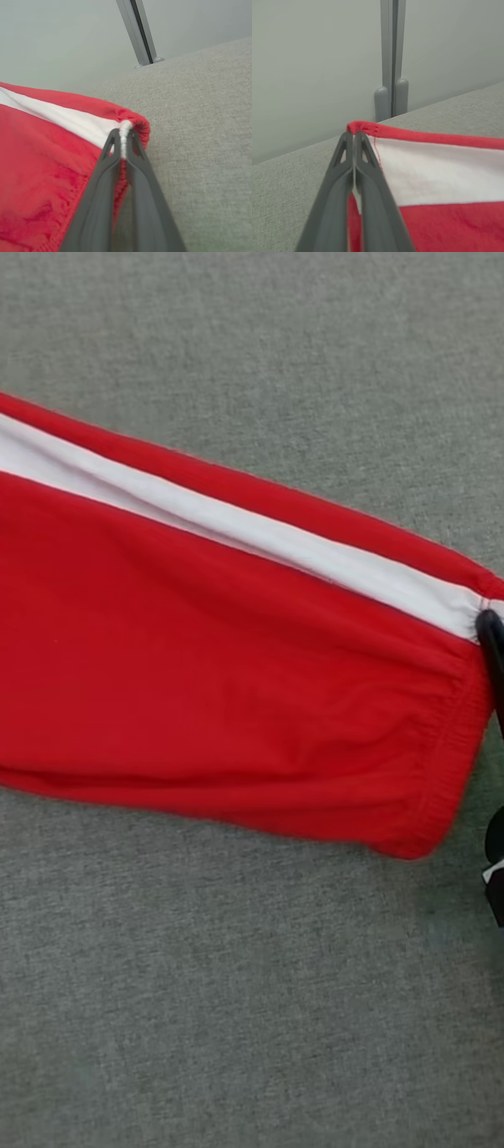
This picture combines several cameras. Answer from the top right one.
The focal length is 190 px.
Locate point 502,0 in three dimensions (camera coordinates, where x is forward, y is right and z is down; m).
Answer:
(0.495, 0.310, -0.311)

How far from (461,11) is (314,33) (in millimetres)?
366

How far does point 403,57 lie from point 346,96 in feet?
0.579

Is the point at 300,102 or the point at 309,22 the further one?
the point at 300,102

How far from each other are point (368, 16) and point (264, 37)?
217mm

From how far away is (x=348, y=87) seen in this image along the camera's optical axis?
48.9cm

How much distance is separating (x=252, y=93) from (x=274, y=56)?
0.340ft

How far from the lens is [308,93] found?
455mm

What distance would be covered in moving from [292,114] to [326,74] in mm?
129

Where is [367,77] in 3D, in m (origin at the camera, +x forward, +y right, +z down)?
(0.496, -0.026, -0.126)

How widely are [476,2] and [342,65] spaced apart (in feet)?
1.213

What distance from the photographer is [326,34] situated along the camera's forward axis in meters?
0.399

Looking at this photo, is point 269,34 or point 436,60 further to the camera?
point 436,60

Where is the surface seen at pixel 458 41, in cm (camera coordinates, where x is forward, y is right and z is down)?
(53.3, 21.5, -22.6)

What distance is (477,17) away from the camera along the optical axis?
20.21 inches

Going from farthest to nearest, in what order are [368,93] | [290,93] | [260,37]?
[368,93] → [290,93] → [260,37]

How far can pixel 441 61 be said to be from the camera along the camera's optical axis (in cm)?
54.5

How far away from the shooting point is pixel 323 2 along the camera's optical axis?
36.0 cm

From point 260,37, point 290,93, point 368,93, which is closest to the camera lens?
point 260,37

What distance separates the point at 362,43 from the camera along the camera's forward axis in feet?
1.445

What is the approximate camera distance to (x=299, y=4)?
34.7 cm

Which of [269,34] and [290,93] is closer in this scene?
[269,34]

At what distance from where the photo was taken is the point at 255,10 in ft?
1.065
